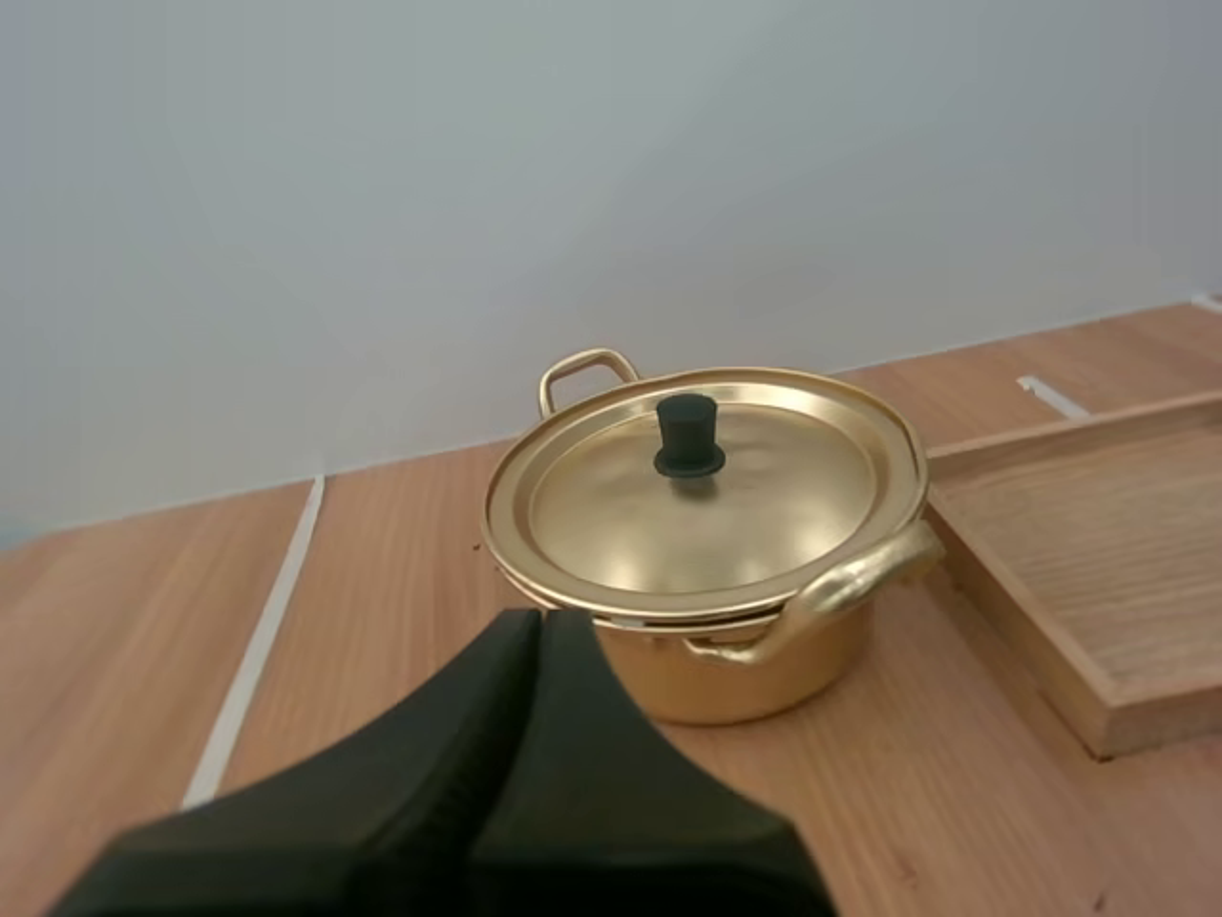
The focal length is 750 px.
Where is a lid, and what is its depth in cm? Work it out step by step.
Position in the image: (690, 497)
Edge pixels: (495, 475), (917, 515)
Span in the image = √((917 - 495)² + (515 - 475)²) = 424 px
True span ≈ 16.6 cm
Distance = focal length · true span / span in the image = 750 · 16.6 / 424 = 29.4 cm
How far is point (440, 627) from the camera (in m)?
0.348
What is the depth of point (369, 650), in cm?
34.3
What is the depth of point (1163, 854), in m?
0.213
